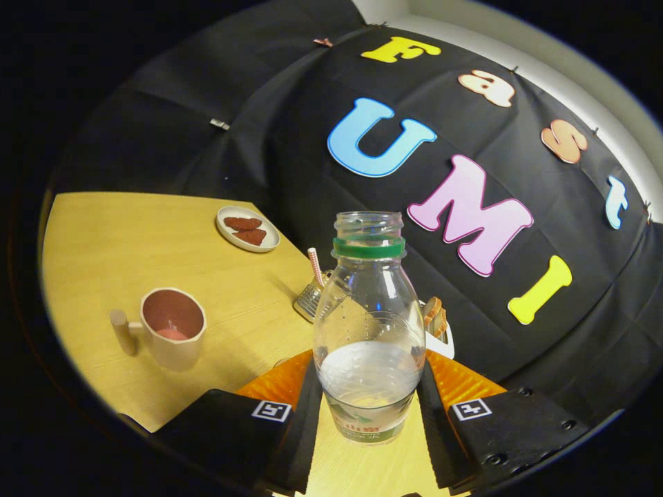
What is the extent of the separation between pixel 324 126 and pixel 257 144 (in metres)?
0.32

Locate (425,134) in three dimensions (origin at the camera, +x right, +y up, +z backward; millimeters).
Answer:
(287, 434, -606)

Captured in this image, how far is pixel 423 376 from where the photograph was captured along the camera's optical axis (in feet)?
0.31

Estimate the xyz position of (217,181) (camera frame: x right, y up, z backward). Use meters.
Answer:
(-0.547, 0.360, -0.929)

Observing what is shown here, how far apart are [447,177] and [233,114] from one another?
3.216 feet

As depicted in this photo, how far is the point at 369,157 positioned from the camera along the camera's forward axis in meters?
0.68

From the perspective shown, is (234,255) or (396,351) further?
(234,255)

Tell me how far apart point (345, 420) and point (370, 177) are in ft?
2.32

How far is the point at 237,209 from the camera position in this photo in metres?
0.70

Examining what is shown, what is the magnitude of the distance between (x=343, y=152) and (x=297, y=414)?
0.79m

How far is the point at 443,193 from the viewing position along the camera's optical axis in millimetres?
604

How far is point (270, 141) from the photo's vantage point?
2.718 ft

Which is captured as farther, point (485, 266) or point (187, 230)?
point (485, 266)

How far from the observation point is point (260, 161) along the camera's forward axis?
865 mm

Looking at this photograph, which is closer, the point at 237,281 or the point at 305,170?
the point at 237,281

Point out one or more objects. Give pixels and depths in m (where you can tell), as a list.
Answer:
- beige cup (172, 328)
- clear plastic bottle (369, 310)
- small white plate (248, 229): 0.650 m
- wooden table (110, 241)
- striped straw (315, 266): 0.398 m

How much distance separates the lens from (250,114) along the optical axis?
2.697 ft

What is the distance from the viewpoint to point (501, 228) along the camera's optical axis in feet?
1.79
